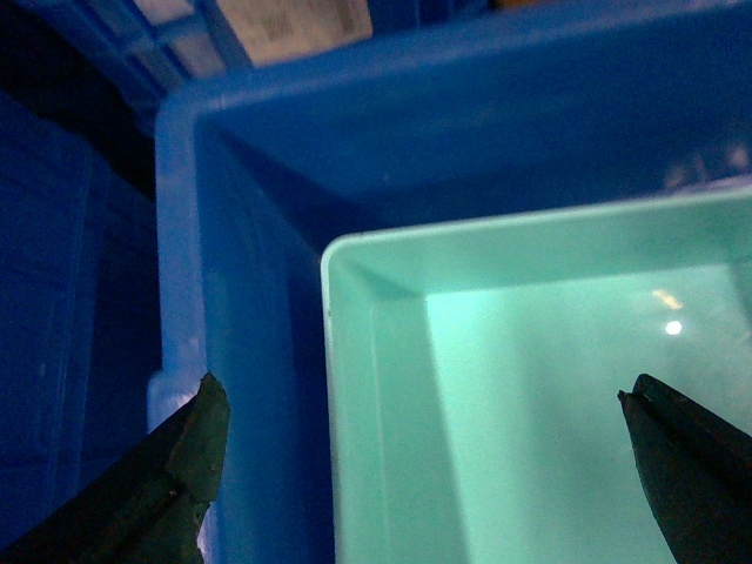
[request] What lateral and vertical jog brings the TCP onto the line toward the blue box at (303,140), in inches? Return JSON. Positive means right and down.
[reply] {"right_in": -1.7, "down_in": -0.9}
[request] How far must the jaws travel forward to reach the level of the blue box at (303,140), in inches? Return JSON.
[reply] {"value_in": 5.3}
